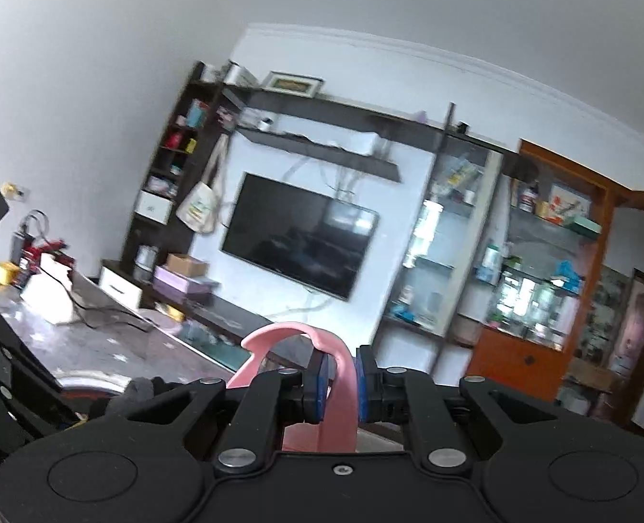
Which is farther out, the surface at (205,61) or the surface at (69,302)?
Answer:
The surface at (205,61)
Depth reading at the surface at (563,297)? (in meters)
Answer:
2.26 metres
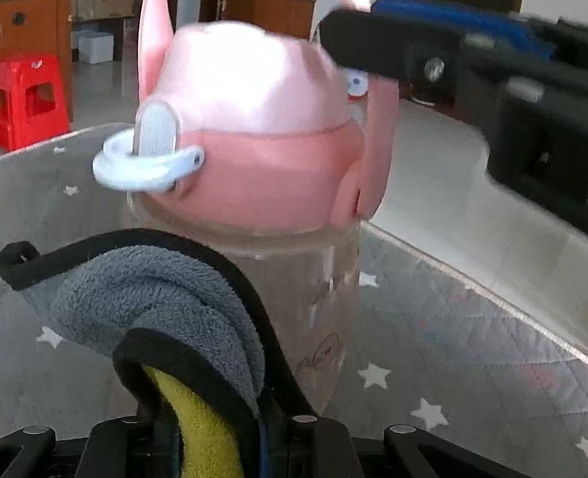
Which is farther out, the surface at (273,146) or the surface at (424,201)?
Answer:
The surface at (424,201)
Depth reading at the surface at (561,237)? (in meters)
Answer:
2.52 metres
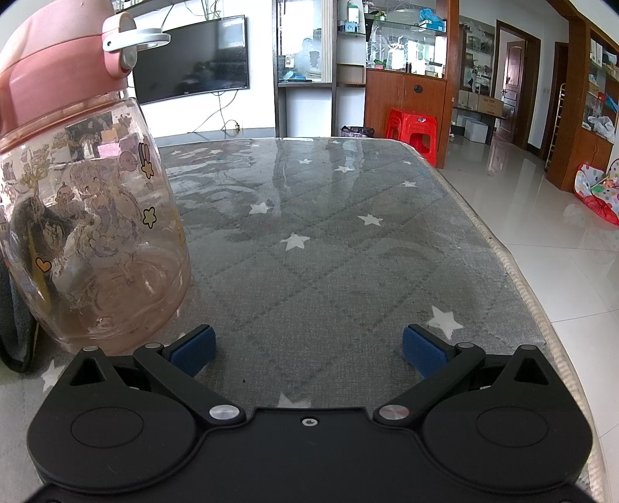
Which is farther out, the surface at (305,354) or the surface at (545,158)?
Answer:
The surface at (545,158)
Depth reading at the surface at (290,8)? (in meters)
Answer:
1.40 metres
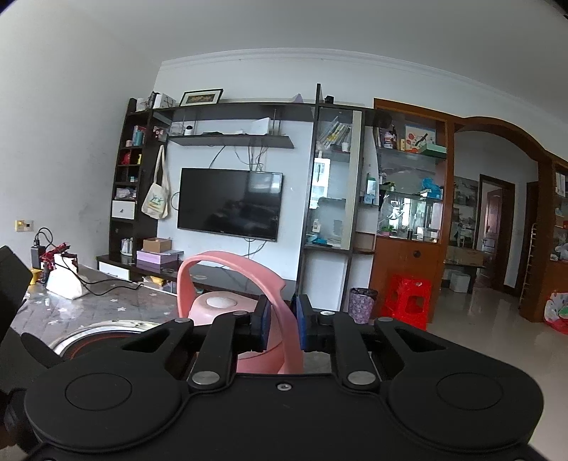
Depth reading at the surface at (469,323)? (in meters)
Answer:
2.33 metres
